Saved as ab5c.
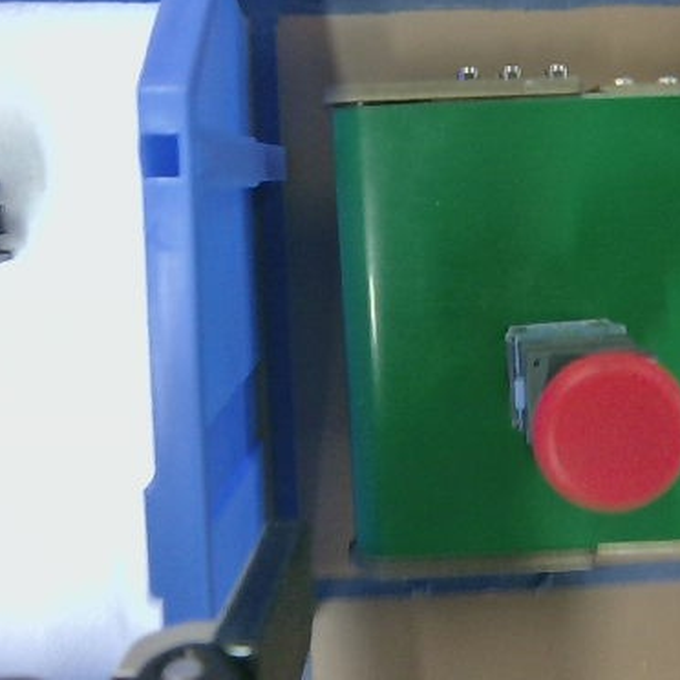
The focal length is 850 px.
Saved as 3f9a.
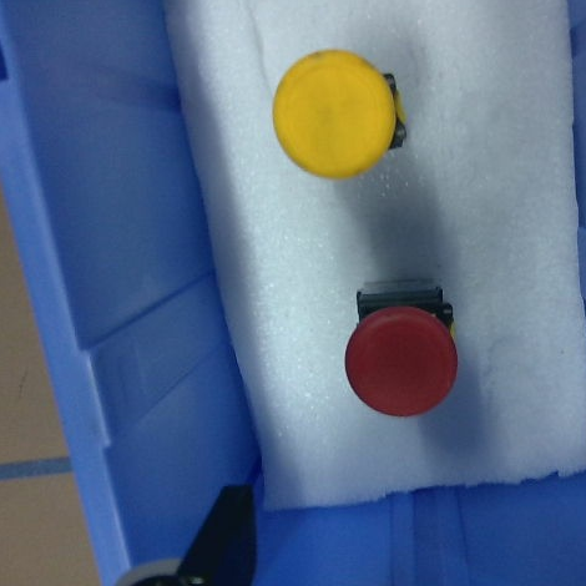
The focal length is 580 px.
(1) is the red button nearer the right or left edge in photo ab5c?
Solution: Right.
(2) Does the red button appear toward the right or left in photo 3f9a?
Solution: Right.
